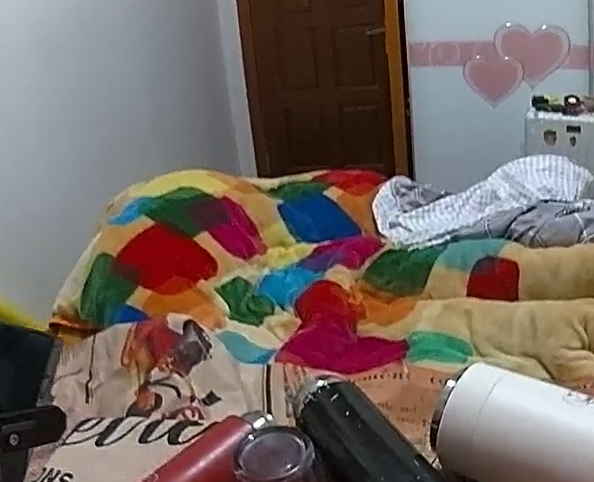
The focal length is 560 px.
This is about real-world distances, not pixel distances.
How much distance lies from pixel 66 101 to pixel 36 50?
0.229 metres

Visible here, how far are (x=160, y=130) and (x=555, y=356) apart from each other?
2.132m

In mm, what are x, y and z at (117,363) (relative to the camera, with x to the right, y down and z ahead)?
(-262, 165, 772)

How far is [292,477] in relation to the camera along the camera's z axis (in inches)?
12.59

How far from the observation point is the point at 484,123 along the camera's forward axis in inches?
83.13

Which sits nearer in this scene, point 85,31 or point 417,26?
point 85,31

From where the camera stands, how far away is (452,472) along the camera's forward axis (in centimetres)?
39.1

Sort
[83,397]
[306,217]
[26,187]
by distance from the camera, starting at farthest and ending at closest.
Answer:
1. [26,187]
2. [306,217]
3. [83,397]

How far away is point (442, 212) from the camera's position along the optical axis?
108.3 centimetres

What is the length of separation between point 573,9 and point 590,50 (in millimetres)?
173

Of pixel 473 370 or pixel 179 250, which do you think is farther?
pixel 179 250

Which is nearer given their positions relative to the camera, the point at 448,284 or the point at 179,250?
the point at 448,284

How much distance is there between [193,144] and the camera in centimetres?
272.2

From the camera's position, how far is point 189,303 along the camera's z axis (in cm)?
84.4

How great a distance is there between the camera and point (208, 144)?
2.855 m

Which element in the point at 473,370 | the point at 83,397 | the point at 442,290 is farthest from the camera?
the point at 442,290

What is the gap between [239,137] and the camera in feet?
10.330

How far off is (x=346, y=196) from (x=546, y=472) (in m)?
0.922

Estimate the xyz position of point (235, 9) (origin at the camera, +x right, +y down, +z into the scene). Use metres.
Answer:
(-0.360, -1.267, 2.887)

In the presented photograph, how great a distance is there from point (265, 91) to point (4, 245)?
178.6 cm

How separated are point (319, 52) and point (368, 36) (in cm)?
26.6

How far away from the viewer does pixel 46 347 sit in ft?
0.823

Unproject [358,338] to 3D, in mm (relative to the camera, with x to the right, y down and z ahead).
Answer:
(83, 134, 764)
